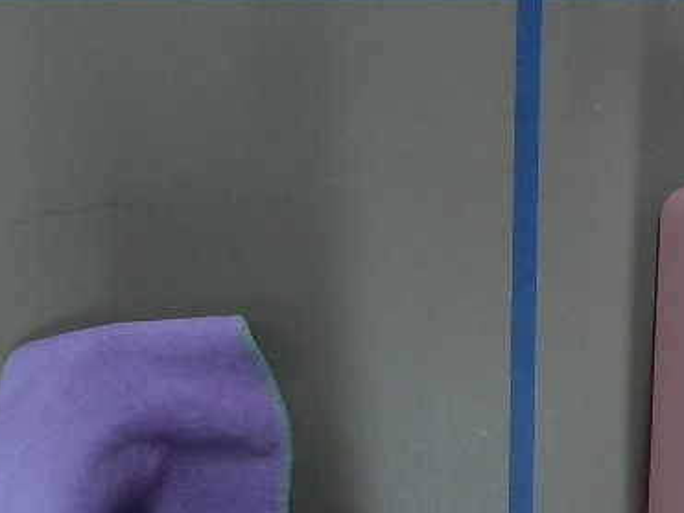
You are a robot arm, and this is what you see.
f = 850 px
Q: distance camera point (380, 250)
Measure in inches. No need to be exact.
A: 14 in
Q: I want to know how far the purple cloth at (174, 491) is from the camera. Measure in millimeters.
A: 352 mm
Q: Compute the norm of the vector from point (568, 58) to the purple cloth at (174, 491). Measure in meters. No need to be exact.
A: 0.23 m
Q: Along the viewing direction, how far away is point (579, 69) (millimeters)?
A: 332 mm
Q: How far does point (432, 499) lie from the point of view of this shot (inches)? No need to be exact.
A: 14 in
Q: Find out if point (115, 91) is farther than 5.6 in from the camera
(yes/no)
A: Yes
